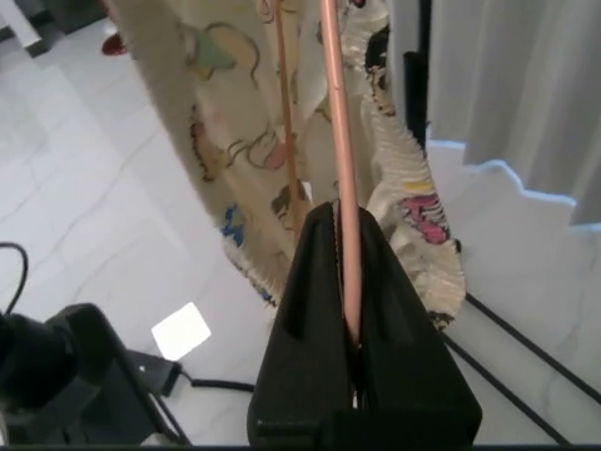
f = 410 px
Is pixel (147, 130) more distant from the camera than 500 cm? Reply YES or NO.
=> NO
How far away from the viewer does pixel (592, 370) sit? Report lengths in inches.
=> About 39.3 in
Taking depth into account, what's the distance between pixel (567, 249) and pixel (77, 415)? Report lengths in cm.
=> About 129.0 cm
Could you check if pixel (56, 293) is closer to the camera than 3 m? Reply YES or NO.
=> YES
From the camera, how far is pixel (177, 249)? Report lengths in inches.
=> About 59.6 in
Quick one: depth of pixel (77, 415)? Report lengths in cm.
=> About 42.4 cm
